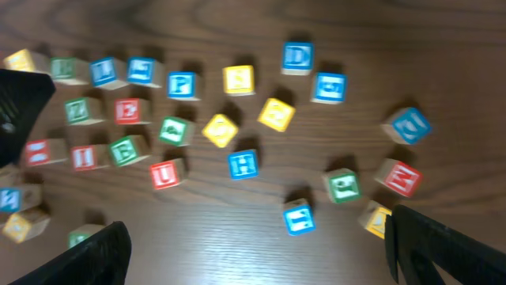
**Question:** Would it be wrong to say the block seen at (406, 126) is in the right half of the picture?
**Answer:** no

**Question:** Suppose the block seen at (406, 126) was accidentally set down in the yellow cube seen at (220, 130)'s spot. To return it, should it go right or left in this view?
**Answer:** right

